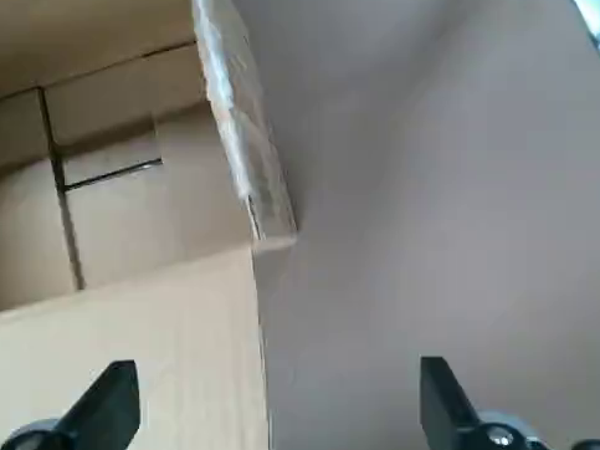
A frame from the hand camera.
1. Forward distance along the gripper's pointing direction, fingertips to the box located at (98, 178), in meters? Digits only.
0.346
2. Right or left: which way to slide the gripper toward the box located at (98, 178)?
left
